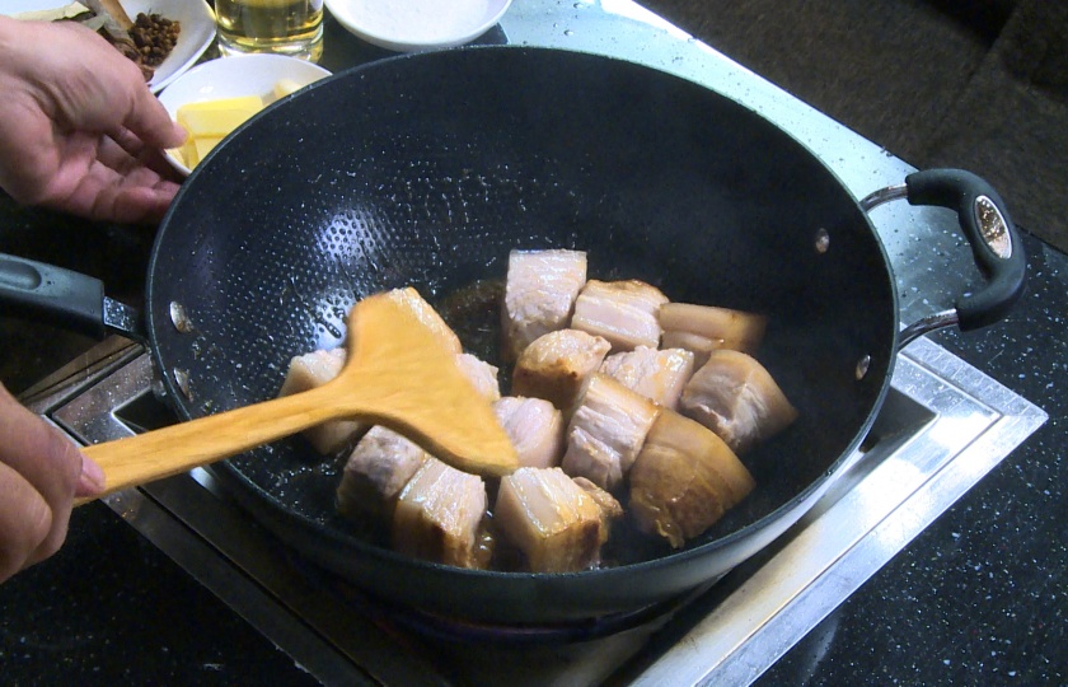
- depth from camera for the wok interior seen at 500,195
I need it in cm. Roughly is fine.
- Approximately 67 centimeters.
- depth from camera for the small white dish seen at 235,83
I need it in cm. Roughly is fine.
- Approximately 69 centimeters.
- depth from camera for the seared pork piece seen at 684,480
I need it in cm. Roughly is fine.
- Approximately 53 centimeters.
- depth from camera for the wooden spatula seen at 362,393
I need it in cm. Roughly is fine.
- Approximately 49 centimeters.
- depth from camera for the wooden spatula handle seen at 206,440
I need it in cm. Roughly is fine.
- Approximately 44 centimeters.
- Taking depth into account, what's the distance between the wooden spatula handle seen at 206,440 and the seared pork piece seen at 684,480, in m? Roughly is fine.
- The distance is about 0.21 meters.
